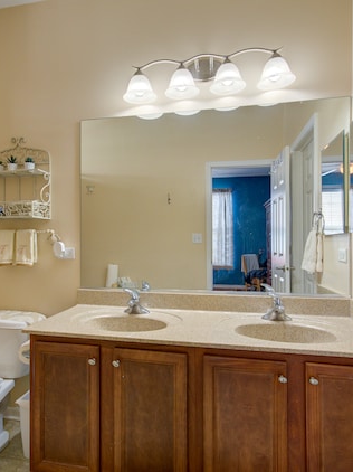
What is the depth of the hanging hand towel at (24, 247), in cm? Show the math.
Edges: (27, 229), (25, 265)
True span ~ 23.0 cm
Apparent span = sqrt((27 - 25)**2 + (265 - 229)**2) = 36 px
Focal length ~ 320 px
Distance = focal length * true span / apparent span = 320 * 23.0 / 36 = 204.4 cm
